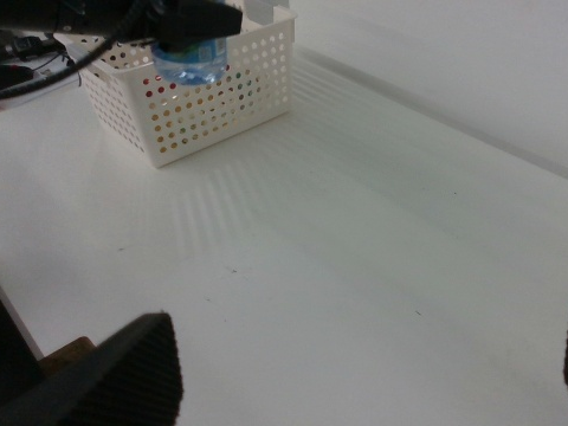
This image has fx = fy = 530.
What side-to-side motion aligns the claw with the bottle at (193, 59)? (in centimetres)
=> Measured left/right from the fingertips, the bottle at (193, 59) sits 14.2 centimetres left.
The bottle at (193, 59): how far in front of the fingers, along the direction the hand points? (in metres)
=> The forward distance from the fingertips along the gripper's axis to the bottle at (193, 59) is 0.366 metres.
